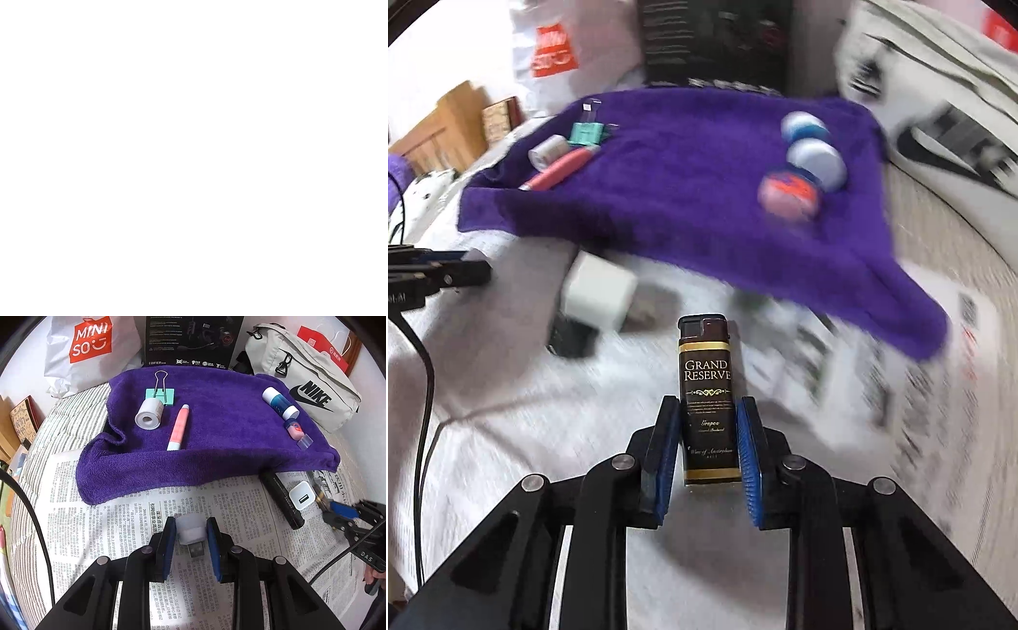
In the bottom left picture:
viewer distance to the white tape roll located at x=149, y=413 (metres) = 0.144
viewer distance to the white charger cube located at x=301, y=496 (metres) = 0.125
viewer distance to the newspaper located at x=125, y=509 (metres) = 0.126
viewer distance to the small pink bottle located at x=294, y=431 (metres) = 0.186
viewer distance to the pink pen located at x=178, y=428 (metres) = 0.149
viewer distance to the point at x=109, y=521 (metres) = 0.119
